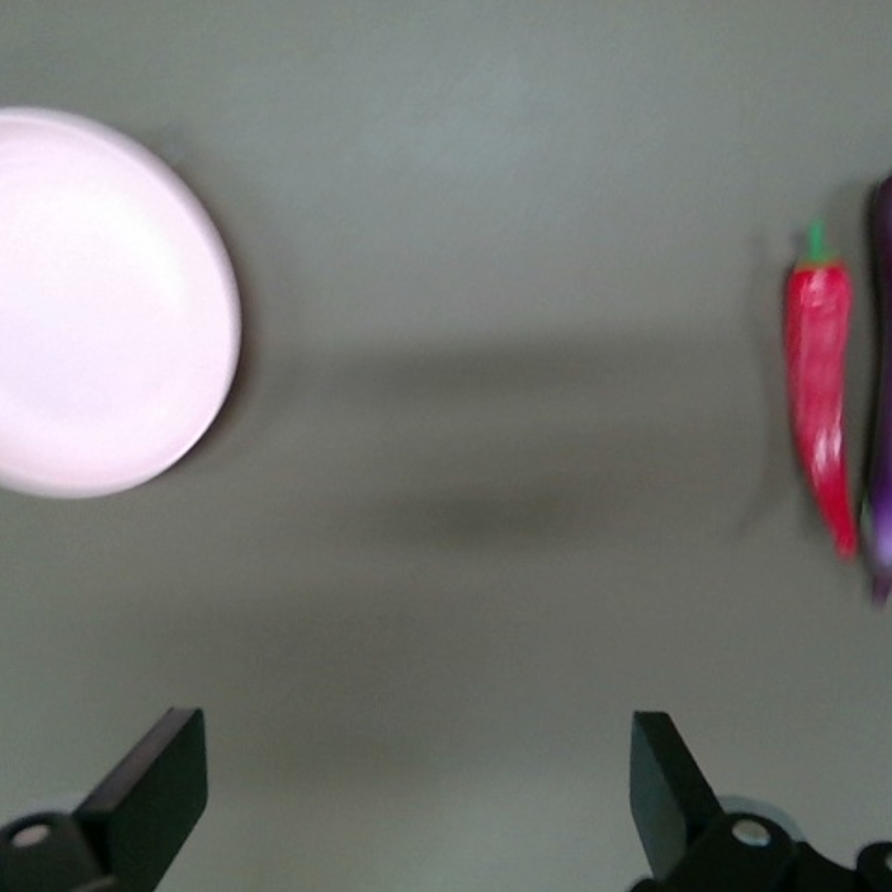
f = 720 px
1. Does the pink plate at (54, 324) lie on the left-hand or right-hand side of the gripper?
a: left
b: right
a
2. Right or left: which way to slide the gripper toward the red chili pepper at (814, 326)?
a: right
b: left
a
3. How much up-down offset separates the pink plate at (54, 324) from the TCP's approach line in the tool frame?
a: down by 11 centimeters
b: up by 11 centimeters
b
4. Teleop check — nudging the hand 10 centimeters forward, would it still be short of the pink plate at (54, 324)?
a: Yes
b: No
a
